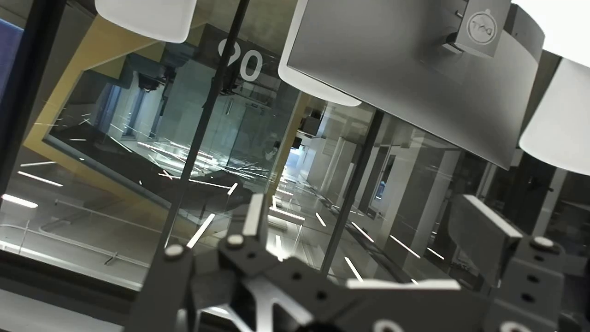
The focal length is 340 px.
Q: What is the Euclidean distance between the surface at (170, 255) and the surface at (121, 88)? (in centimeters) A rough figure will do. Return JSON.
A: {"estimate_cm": 516}
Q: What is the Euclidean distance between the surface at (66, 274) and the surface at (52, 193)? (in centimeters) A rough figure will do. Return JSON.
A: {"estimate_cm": 247}
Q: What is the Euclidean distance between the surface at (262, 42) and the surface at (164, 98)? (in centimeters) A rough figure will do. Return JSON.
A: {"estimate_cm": 163}
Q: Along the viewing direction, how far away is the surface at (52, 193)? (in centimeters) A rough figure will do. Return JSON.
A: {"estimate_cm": 432}
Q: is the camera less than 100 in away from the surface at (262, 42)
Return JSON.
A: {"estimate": false}
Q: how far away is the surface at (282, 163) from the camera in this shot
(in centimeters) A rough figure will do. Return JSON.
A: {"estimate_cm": 545}
